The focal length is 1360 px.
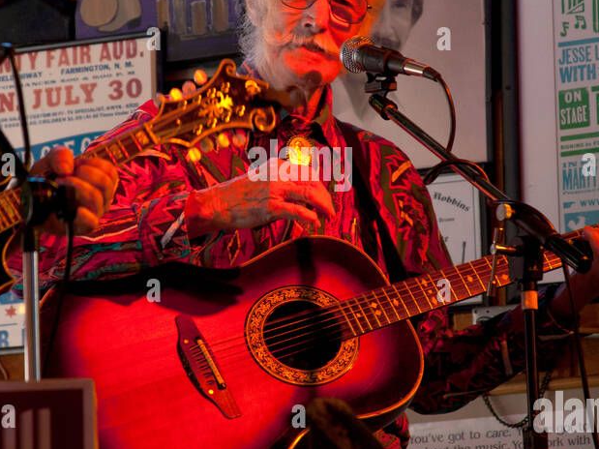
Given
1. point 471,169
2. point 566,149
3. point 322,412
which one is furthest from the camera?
point 566,149

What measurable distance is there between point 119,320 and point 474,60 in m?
1.76

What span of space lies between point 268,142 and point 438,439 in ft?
4.83

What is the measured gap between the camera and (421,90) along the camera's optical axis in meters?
4.20

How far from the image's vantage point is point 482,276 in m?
3.01

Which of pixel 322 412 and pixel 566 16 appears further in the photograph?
pixel 566 16

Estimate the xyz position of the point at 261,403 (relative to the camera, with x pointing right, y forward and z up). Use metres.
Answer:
(-0.08, 2.80, -0.37)

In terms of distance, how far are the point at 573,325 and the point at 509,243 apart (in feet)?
2.87

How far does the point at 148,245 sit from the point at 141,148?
0.21m

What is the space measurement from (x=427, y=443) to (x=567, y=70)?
47.6 inches

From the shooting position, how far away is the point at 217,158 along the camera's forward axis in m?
2.98

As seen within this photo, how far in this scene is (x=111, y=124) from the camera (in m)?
4.56

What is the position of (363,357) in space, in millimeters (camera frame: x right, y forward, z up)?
(136, 2884, -282)

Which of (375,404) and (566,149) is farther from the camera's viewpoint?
(566,149)

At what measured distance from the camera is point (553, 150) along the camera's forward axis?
4.09 m

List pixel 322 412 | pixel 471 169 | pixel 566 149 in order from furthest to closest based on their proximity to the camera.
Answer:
pixel 566 149 → pixel 471 169 → pixel 322 412

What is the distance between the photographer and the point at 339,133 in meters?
3.10

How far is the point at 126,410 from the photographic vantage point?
2764 millimetres

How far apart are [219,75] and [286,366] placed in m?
0.64

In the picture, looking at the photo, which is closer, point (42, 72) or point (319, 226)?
point (319, 226)

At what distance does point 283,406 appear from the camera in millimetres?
2803

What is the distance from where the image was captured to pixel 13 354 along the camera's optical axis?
4571 millimetres

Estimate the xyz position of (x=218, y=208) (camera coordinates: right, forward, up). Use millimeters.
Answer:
(-167, 2789, 33)
